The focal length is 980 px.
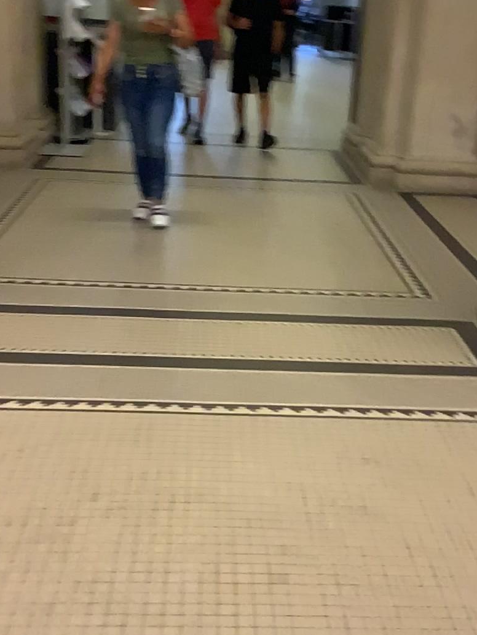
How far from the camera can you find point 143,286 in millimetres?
4677

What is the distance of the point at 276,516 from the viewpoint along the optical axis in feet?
9.25

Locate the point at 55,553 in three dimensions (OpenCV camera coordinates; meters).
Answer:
(-0.47, 0.61, 2.58)

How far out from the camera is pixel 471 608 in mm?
2423

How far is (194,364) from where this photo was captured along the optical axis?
390cm

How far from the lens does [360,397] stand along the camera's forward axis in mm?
3669

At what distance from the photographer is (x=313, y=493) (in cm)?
296

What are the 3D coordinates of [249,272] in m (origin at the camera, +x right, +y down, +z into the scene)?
(0.06, -0.23, 4.89)

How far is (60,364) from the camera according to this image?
12.5 ft

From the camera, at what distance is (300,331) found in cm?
425

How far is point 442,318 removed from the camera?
452 centimetres
